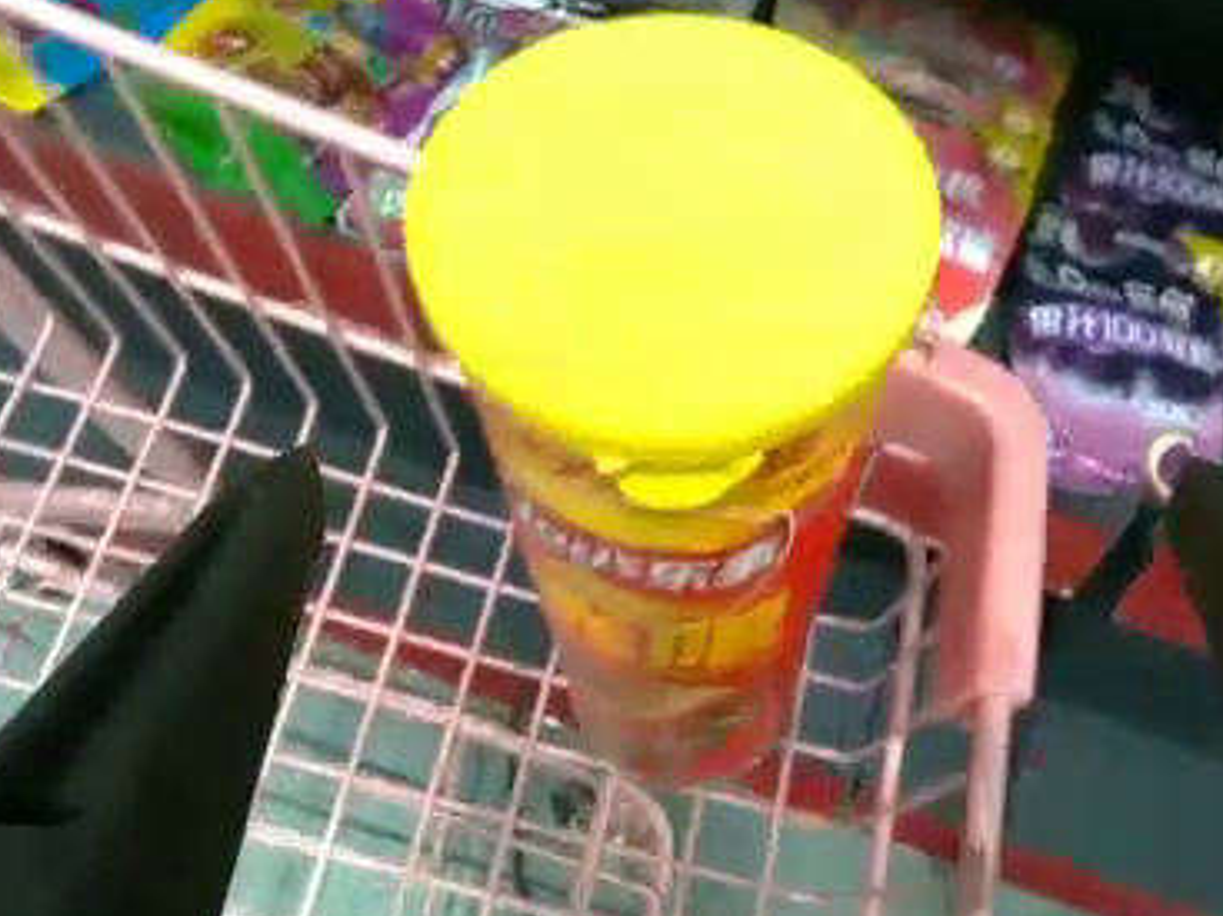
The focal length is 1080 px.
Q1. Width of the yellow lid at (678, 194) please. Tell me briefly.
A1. The breadth of the yellow lid at (678, 194) is about 6.8cm.

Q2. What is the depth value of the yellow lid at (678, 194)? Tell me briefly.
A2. The yellow lid at (678, 194) has a depth from the camera of 14.0cm.

